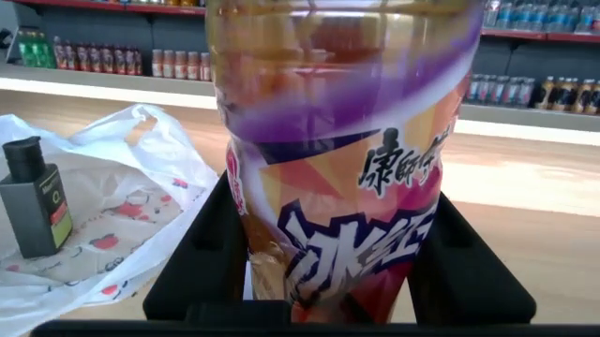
* **the spot at (x=534, y=23) z-depth:** 1.65 metres
* **larger camera distance the spot at (x=91, y=261) or the spot at (x=501, y=86):** the spot at (x=501, y=86)
* **lens-to-spot at (x=194, y=118) distance:** 0.58 metres
* **range to the spot at (x=37, y=249):** 0.37 metres
* **the spot at (x=166, y=46) camera depth:** 2.02 metres
* **camera depth of the spot at (x=76, y=37):** 1.97 metres
